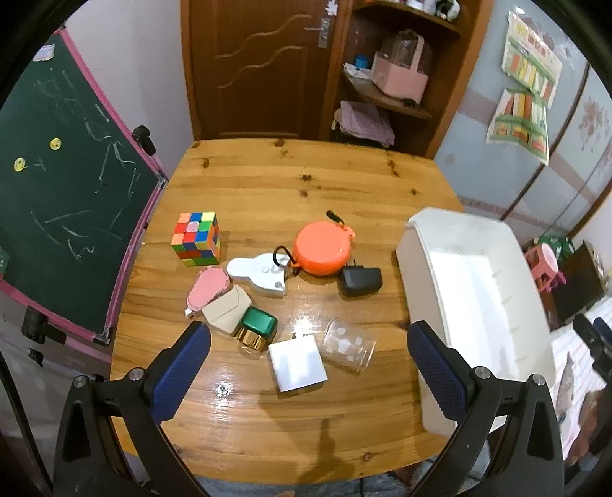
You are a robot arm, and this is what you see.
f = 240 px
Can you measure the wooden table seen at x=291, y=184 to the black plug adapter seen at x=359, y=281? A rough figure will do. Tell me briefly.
Looks like 233 mm.
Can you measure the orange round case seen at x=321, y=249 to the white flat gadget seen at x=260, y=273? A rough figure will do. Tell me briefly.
Looks like 84 mm.
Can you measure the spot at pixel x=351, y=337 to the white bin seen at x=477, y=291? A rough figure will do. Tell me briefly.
Looks like 259 mm.
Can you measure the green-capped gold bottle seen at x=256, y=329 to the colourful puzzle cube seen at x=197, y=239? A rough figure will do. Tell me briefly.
Looks like 134 mm.
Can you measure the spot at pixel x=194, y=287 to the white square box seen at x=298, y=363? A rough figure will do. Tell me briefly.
Looks like 162 mm.
